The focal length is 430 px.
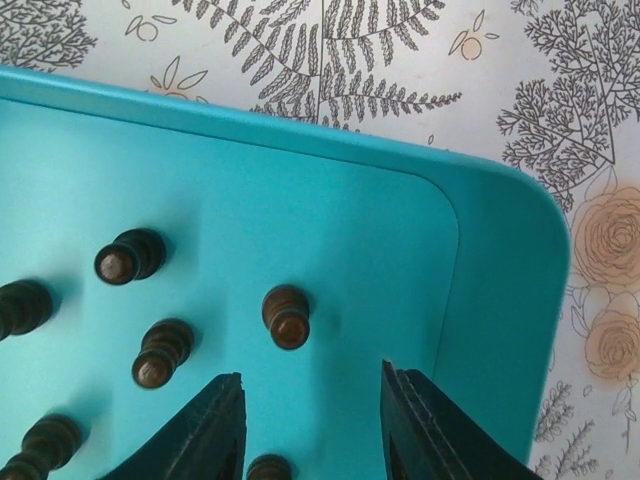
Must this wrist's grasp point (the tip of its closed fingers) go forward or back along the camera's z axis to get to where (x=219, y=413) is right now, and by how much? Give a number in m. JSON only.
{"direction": "back", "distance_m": 0.021}

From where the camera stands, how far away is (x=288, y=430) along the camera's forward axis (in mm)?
147

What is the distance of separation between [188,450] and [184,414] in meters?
0.011

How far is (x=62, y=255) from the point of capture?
0.131 meters

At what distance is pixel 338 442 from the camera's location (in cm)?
15.0

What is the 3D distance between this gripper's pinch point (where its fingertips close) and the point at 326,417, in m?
0.060

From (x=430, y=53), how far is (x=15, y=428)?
182mm

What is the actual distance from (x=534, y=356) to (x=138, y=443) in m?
0.124

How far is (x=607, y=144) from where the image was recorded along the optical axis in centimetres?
15.6

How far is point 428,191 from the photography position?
0.146 meters

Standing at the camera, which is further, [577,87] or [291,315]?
[577,87]

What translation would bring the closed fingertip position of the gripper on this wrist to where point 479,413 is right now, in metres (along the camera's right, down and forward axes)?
(0.044, 0.014, 0.025)

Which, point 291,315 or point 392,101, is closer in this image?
point 291,315

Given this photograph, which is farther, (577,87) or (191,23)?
(577,87)

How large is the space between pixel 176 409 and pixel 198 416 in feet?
0.264

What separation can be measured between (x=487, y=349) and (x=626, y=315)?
0.083 m

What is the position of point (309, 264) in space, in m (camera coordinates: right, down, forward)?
(-0.004, 0.008, 0.142)

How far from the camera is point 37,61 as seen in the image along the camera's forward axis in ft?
0.415

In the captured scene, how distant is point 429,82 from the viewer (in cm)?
14.4

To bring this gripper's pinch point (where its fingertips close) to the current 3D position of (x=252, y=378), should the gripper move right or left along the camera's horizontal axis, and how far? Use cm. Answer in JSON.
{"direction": "left", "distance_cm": 2.3}

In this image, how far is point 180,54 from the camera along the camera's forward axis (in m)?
0.132

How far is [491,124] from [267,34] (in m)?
0.081

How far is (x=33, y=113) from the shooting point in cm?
12.6

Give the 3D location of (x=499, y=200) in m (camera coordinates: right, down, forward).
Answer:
(0.047, -0.010, 0.113)

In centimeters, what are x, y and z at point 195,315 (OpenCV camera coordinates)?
(-4.0, 2.5, 13.9)
